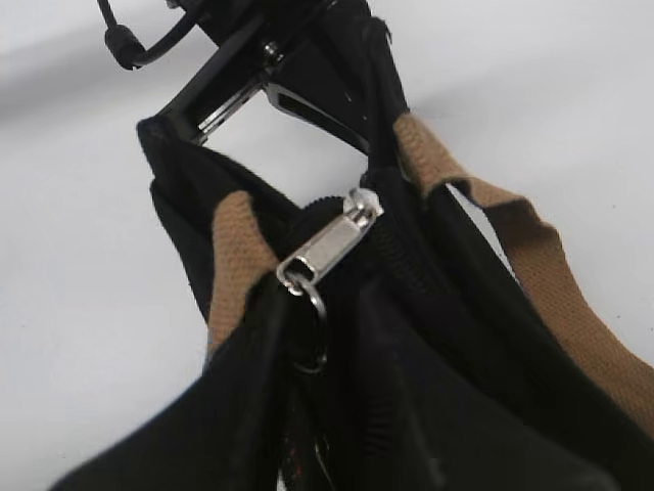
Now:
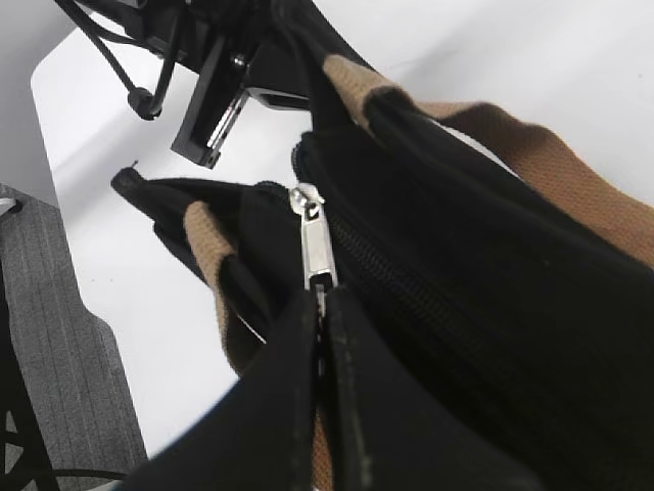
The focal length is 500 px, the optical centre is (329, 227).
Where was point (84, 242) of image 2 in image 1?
out of view
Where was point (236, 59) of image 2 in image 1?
[267, 46]
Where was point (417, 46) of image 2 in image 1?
[416, 93]
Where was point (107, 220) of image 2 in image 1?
[10, 151]
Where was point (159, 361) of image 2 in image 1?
[32, 337]
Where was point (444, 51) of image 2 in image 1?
[440, 108]
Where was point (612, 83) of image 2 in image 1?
[588, 198]
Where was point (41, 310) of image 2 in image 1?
out of view
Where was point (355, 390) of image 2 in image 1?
on the gripper
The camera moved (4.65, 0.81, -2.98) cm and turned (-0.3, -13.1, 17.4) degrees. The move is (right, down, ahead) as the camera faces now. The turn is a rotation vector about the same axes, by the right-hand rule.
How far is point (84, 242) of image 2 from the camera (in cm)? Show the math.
Match in image 1: out of view, so can't triangulate
Estimated depth ≈ 48.6 cm
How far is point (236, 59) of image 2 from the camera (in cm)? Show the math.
Match in image 1: (267, 46)
Lens distortion: small
With the camera's turn undone = (267, 46) rotated by (0.3, 13.1, -17.4) degrees = (329, 55)
Shift in x = 329 - 236 = 93 px
Pixels from centre = 329 - 329 = 0 px
Depth = (focal length × move right - pixels from centre × move ahead) / shift = (500 × 4.65 - 0 × (-2.98)) / 93 = (2325 - 0) / 93 = 2325 / 93 = 25.0 cm
